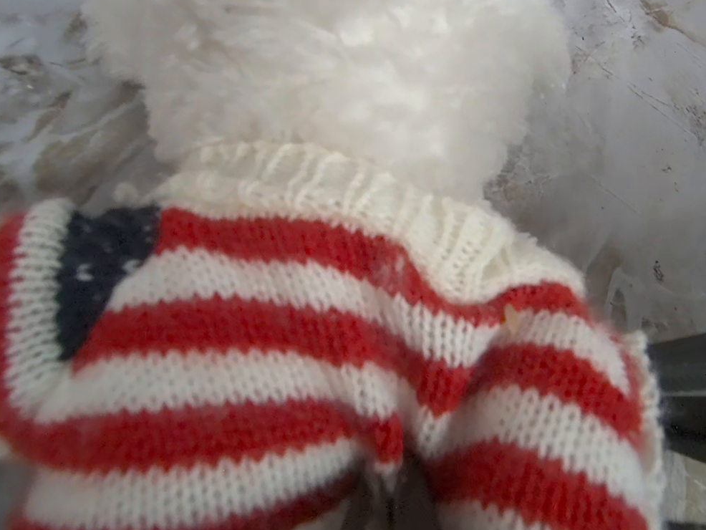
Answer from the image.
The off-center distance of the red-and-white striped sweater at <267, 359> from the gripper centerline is 20 mm left.
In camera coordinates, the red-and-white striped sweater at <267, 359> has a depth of 81 mm.
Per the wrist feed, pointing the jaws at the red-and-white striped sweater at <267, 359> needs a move up.
